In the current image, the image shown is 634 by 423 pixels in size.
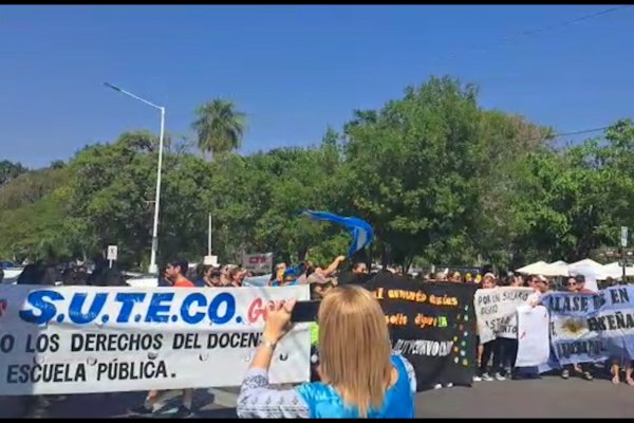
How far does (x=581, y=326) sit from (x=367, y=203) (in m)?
18.4

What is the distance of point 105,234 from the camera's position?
2008 inches

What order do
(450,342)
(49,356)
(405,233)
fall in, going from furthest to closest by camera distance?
(405,233)
(450,342)
(49,356)

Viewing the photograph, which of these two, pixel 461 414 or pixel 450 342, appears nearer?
pixel 461 414

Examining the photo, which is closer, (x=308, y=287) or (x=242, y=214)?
(x=308, y=287)

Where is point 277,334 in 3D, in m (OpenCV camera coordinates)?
(-0.13, 0.42, 2.62)

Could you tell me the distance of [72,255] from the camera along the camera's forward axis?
60375mm

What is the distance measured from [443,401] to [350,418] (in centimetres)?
792

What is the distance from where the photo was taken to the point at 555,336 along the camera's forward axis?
505 inches

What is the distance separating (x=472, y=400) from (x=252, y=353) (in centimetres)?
319

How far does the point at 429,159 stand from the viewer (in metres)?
30.0

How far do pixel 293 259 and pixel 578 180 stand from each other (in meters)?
16.1

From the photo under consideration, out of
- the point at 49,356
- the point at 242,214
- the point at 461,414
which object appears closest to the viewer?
the point at 49,356

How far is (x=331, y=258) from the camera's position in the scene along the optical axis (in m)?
34.7

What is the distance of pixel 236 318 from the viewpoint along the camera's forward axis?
8.82 meters

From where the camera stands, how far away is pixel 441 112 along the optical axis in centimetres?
3131

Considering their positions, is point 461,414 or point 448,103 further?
point 448,103

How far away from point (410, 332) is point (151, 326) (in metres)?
4.07

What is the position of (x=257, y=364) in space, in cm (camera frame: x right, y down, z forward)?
(-20, 51, 258)

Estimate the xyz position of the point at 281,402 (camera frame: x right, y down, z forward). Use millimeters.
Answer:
(-117, 630, 2551)

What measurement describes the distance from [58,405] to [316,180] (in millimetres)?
28611

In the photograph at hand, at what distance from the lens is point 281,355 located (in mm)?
9227

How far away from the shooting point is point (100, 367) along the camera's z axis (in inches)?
313
